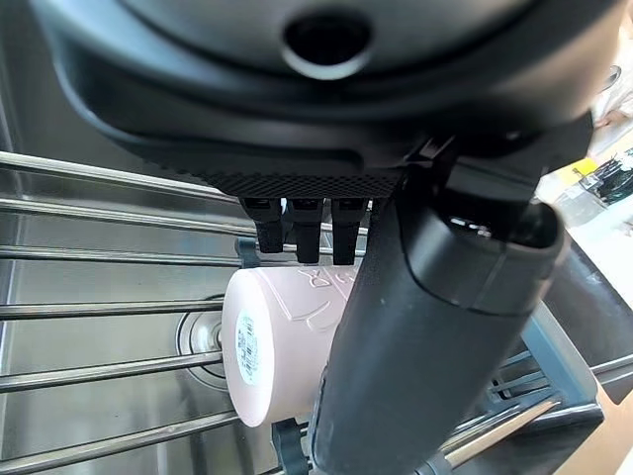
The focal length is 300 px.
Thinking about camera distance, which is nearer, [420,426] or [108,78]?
[108,78]

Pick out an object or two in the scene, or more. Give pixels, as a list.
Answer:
- cup (272, 341)

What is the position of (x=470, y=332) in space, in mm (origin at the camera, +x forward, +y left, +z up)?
(63, -29, -17)

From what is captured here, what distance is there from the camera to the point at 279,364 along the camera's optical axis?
11.4 centimetres

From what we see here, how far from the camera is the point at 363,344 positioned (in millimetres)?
76

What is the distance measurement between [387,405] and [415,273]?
41 millimetres

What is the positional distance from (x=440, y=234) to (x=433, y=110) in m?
0.02

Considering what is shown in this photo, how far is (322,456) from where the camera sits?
105mm

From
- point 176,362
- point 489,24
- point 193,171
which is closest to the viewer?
point 489,24

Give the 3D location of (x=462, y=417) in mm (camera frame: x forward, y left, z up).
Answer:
(78, -34, -43)

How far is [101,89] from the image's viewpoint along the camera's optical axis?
0.05 metres

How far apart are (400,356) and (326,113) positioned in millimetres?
56

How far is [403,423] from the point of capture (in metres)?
0.08

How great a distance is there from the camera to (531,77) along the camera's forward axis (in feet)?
0.14

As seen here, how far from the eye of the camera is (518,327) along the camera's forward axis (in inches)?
2.44

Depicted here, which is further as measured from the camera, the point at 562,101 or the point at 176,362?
the point at 176,362

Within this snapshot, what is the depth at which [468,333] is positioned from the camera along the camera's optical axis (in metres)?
0.06

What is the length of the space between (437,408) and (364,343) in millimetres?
25
